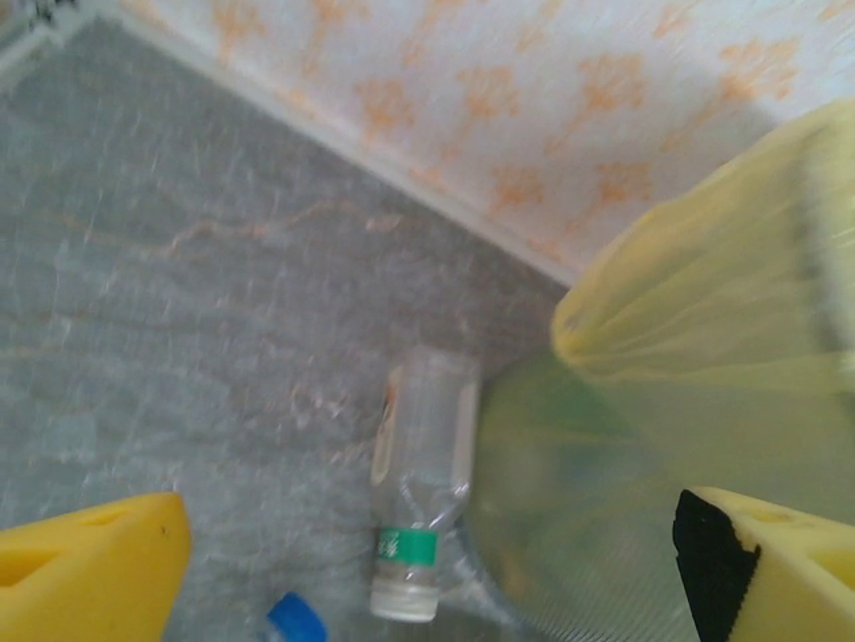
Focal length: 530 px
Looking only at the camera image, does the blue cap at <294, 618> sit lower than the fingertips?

Yes.

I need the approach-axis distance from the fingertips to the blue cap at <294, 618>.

107 mm from the fingertips.

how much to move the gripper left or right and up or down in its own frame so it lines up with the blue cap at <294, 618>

It's 69 mm left and 185 mm down in the gripper's frame.

